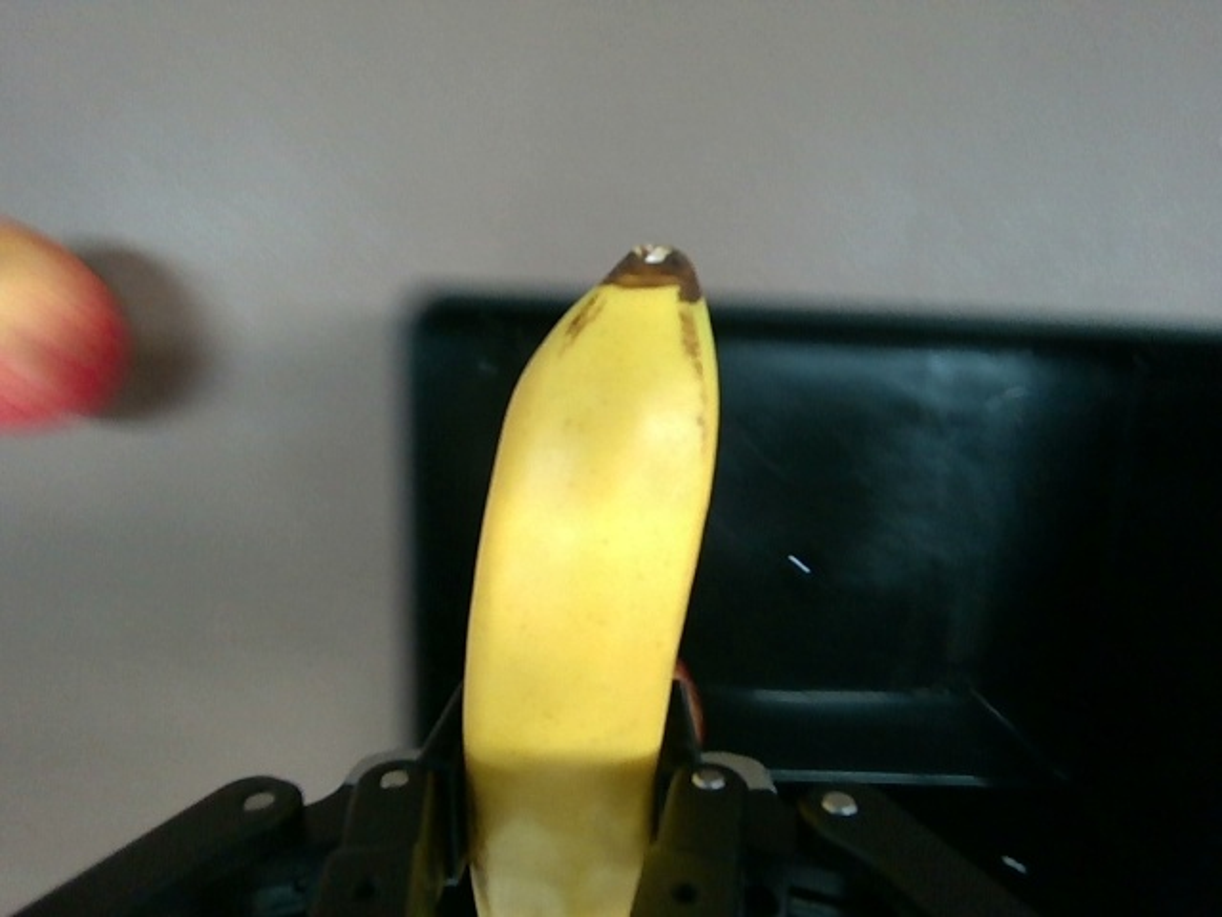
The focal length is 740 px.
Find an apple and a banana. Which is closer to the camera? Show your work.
Apple: at (65, 342), depth ≈ 27.7 cm
Banana: at (596, 511), depth ≈ 10.5 cm
Depths: 10.5 < 27.7
Answer: banana
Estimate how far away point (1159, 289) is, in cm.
32.9
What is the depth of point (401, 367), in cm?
33.1
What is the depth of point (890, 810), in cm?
10.9
